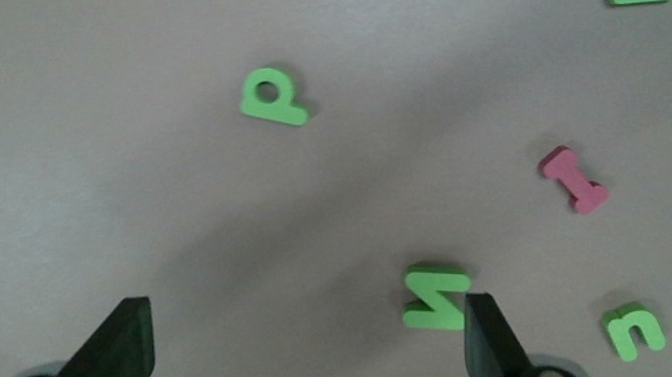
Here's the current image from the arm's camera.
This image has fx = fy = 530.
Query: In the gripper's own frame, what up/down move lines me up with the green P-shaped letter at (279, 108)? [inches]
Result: Up by 2.0 in.
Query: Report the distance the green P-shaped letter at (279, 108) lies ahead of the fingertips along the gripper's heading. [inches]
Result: 3.8 in.
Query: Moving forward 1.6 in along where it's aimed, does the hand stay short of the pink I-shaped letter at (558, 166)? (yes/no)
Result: Yes.
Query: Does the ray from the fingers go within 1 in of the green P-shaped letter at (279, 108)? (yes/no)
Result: No.
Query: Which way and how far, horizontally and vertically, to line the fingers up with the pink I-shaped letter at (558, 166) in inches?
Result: Right by 4.5 in; up by 0.9 in.
